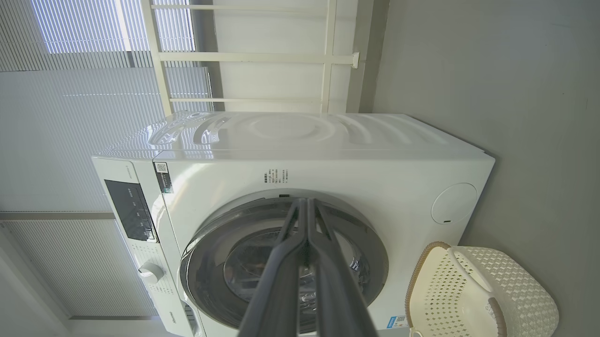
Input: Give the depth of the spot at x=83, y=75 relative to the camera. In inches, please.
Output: About 40.8 in.
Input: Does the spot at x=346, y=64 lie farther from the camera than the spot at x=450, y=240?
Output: Yes.
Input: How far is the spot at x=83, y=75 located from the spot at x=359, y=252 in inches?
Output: About 56.2 in.
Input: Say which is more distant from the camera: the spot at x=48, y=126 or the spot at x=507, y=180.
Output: The spot at x=48, y=126.
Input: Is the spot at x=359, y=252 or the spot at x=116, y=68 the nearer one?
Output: The spot at x=359, y=252.
